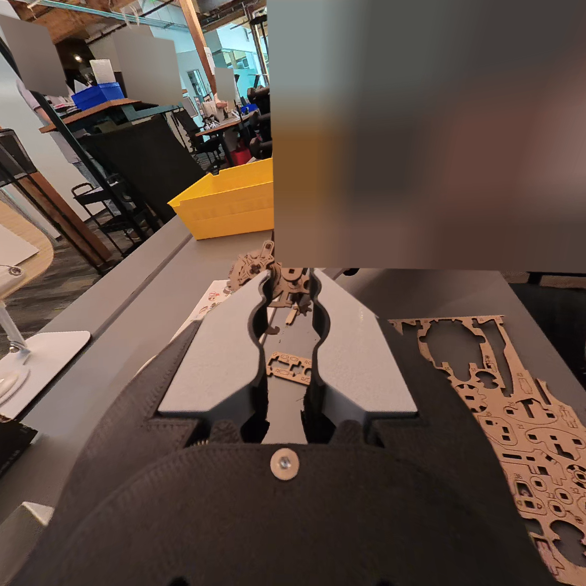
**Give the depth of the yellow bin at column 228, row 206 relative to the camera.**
52.4 centimeters

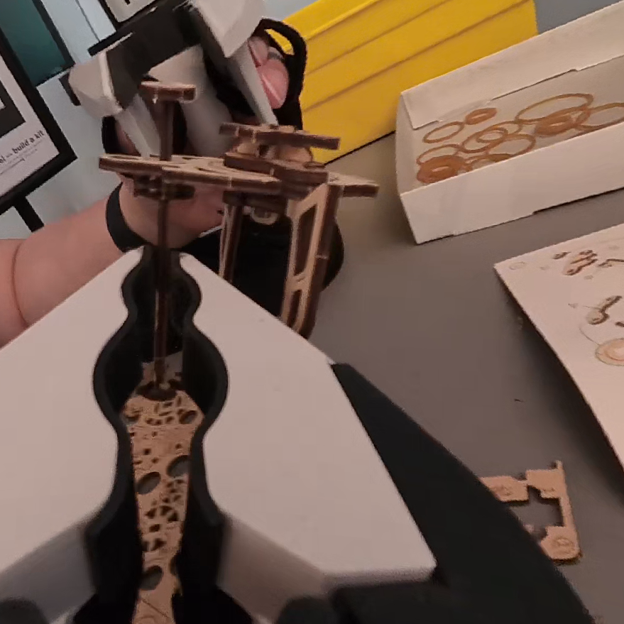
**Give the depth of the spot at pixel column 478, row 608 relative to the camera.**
6.8 centimeters

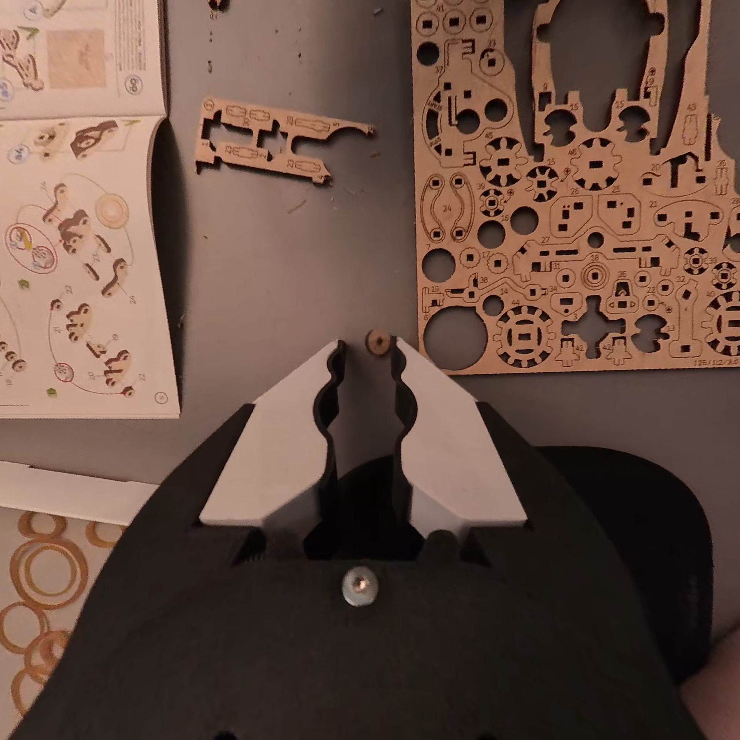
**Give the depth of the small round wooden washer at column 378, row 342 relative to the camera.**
15.4 centimeters

